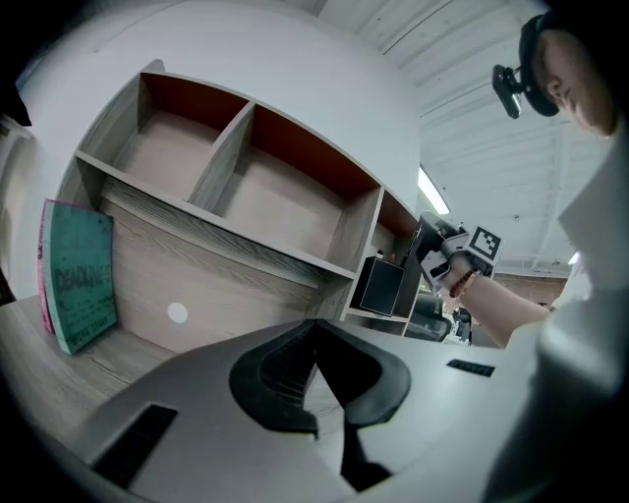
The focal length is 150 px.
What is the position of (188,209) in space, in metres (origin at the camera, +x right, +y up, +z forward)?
(-0.166, 0.053, 0.161)

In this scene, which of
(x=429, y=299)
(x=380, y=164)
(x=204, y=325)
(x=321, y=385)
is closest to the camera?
(x=204, y=325)

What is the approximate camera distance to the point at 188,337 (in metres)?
0.26

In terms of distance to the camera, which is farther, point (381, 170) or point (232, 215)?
point (381, 170)

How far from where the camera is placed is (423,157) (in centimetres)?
153.8

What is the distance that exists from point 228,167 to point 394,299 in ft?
1.48

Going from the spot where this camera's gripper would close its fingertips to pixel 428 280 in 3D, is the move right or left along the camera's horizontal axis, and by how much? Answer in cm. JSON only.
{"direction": "right", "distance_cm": 21.2}

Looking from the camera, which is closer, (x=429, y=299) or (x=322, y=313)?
(x=322, y=313)

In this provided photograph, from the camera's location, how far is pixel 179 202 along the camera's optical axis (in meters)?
0.15

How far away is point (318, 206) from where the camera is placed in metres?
0.39

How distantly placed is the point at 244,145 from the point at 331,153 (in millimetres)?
188

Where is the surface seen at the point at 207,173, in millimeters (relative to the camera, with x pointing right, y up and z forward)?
(-156, 113, 180)

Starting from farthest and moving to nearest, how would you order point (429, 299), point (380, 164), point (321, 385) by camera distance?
1. point (429, 299)
2. point (380, 164)
3. point (321, 385)

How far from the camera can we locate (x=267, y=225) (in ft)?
1.09

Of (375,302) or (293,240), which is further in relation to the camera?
(293,240)

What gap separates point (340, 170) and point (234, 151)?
0.734ft

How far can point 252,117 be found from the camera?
0.21m

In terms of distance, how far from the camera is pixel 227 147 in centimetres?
19.6

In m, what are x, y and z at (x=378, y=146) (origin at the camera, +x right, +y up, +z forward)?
(0.258, 0.399, 0.483)

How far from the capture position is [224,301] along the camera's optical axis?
0.30 metres

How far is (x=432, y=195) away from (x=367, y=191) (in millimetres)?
2006

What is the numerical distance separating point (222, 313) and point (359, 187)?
1.446ft

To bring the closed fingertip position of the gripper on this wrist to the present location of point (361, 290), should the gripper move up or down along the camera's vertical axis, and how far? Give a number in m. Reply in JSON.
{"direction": "down", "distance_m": 0.039}

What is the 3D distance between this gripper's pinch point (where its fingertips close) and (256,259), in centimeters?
24.5

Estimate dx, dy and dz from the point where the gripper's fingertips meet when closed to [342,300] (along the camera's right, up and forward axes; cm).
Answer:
(5.0, -4.6, 16.6)

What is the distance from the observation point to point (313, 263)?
9.39 inches

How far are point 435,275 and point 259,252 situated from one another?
1.183ft
